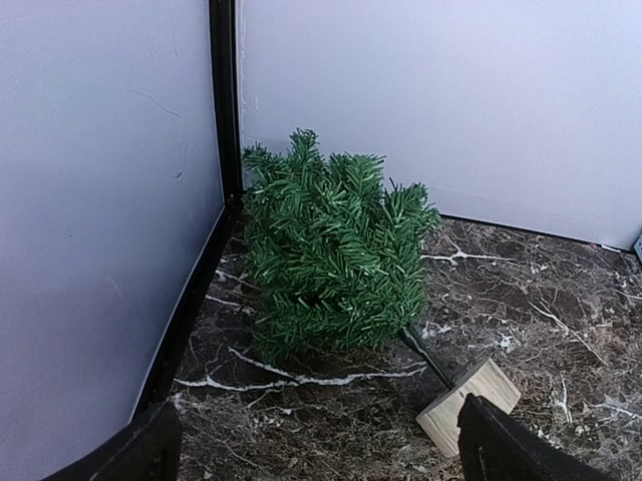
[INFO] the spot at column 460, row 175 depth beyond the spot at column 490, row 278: 0.075 m
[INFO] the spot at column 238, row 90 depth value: 0.498 m
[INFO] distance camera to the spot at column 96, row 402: 0.265 m
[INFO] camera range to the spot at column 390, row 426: 0.313 m
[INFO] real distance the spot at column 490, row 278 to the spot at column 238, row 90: 0.483 m
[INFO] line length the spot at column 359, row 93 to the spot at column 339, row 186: 0.247 m
